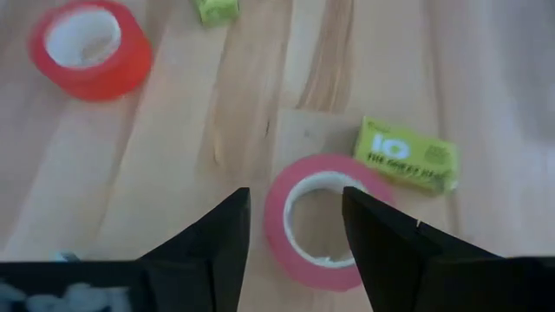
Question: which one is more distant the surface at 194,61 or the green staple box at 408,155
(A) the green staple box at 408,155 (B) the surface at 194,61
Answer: (B)

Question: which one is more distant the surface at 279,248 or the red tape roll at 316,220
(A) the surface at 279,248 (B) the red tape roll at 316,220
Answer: (B)

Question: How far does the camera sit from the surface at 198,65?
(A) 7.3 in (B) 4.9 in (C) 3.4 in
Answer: (A)

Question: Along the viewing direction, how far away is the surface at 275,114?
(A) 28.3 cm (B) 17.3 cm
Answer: (B)

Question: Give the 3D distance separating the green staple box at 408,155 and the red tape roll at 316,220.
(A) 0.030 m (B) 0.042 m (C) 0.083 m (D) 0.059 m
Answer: (D)

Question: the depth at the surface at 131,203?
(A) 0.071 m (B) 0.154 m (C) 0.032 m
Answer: (B)

